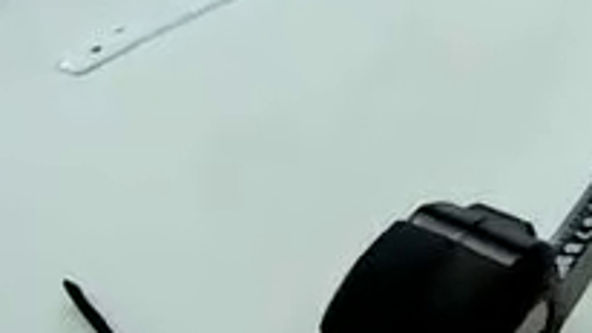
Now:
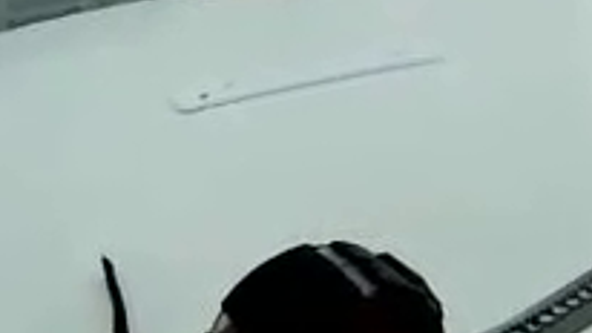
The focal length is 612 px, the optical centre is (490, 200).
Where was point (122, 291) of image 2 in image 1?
[104, 317]
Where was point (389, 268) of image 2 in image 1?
[502, 224]
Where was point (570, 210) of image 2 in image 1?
[547, 93]
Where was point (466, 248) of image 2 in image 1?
[463, 157]
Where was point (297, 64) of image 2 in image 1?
out of view
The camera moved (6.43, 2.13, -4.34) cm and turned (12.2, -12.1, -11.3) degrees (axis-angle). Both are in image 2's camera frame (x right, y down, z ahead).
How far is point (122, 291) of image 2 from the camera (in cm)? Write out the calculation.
In image 1: (104, 317)
Lens distortion: too large to triangulate
Depth ≈ 28.4 cm
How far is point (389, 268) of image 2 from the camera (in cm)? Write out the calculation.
In image 1: (502, 224)
Lens distortion: small
With the camera's turn undone = (502, 224) rotated by (-12.2, 12.1, 11.3) degrees = (617, 375)
Parallax in x = 617 - 389 = 228 px
Pixels from centre = 617 - 490 = 127 px
Depth = (focal length · move right - pixels from centre · move ahead) / parallax = (612 · 6.43 - 127 · (-4.34)) / 228 = (3935.16 - (-551.18)) / 228 = 4486.34 / 228 = 19.7 cm
